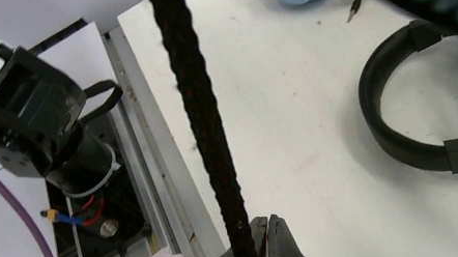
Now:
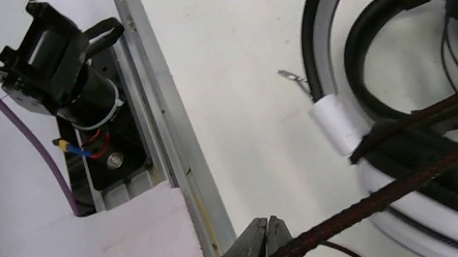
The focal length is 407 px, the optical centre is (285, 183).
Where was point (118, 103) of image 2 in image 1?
[115, 166]
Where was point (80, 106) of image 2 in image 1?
[72, 169]
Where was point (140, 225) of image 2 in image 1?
out of view
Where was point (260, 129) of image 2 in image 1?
[272, 182]
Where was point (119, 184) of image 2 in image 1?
[113, 256]
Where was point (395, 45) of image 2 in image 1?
[409, 86]
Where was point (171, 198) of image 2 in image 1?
out of view
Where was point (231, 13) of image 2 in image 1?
[234, 73]
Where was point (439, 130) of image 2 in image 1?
out of view
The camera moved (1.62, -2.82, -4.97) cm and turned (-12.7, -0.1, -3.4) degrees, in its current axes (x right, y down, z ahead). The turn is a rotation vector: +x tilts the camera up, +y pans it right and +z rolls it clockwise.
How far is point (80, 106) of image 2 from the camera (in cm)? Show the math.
In image 1: (72, 169)
Lens distortion: small
Without the rotation = (72, 169) rotated by (12.7, 0.1, 3.4) degrees = (69, 63)
Disparity in y = 63 - 106 = -43 px
Pixels from centre = 63 - 183 = -120 px
Depth = (focal length * move down - pixels from centre * move ahead) / disparity = (407 * (-2.82) - (-120) * (-4.97)) / (-43) = (-1147.74 - 596.4) / (-43) = -1744.14 / (-43) = 40.6 cm
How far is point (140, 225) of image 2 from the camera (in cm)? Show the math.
In image 1: out of view, so can't triangulate
Estimated depth ≈ 41.6 cm
